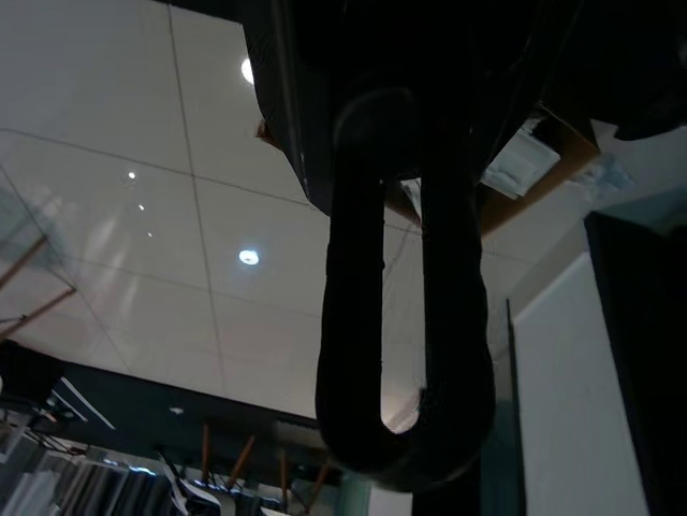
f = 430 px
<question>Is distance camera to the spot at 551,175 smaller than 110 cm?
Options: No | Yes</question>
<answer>Yes</answer>
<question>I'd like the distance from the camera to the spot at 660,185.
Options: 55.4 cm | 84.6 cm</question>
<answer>84.6 cm</answer>
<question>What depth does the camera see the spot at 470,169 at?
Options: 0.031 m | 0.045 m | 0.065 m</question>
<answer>0.065 m</answer>
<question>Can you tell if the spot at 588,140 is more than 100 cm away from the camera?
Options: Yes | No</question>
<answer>No</answer>
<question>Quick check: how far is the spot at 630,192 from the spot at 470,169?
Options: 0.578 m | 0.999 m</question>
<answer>0.999 m</answer>
